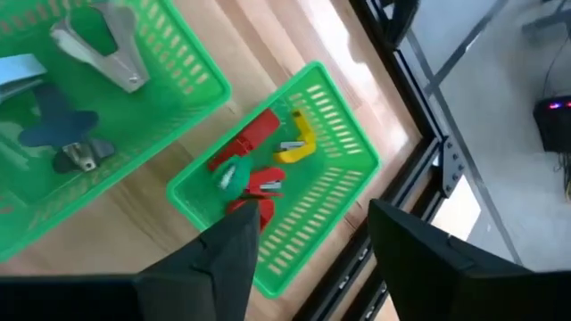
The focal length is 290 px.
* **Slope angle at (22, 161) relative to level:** 1°
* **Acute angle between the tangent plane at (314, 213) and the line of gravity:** 14°
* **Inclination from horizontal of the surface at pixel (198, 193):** 1°
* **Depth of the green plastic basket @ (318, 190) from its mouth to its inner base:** 5 cm
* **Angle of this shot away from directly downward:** 31°
